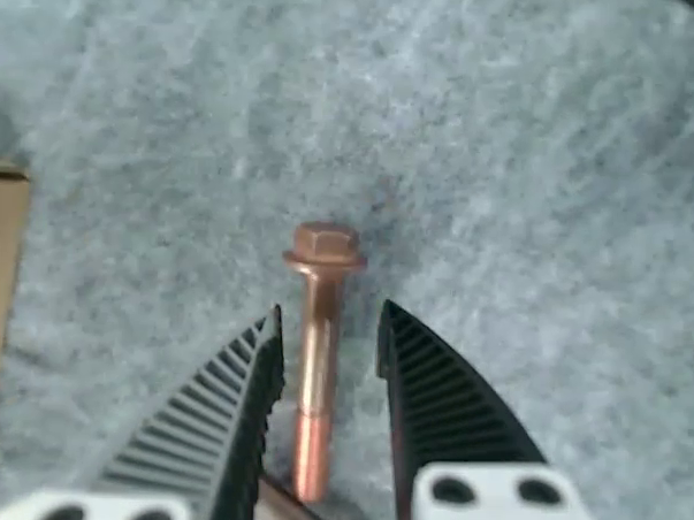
the copper bolt at (319, 333) distance to camera: 135 mm
true distance the spot at pixel (258, 425) to the copper bolt at (319, 333): 37 mm
closer one (the spot at pixel (387, 94), the spot at pixel (258, 425)): the spot at pixel (258, 425)
proximity winner the spot at pixel (569, 27) vs the spot at pixel (60, 351): the spot at pixel (569, 27)
3D distance between the spot at pixel (387, 94) and the spot at pixel (642, 40): 63 mm
measured depth of the spot at pixel (642, 40): 129 mm
the spot at pixel (16, 165) z-depth: 141 mm
